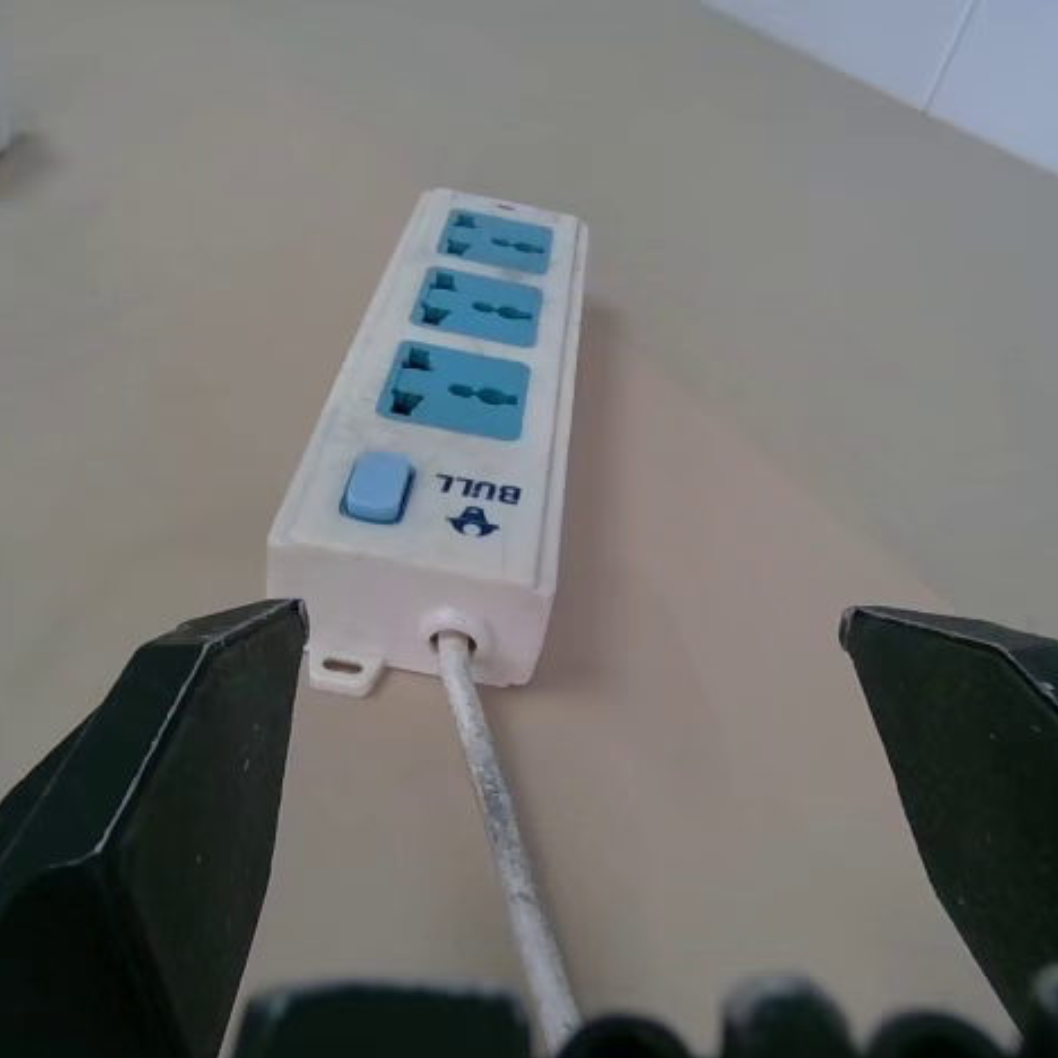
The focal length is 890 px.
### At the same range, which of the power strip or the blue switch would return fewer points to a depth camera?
the blue switch

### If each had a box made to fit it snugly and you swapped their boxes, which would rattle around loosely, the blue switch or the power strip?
the blue switch

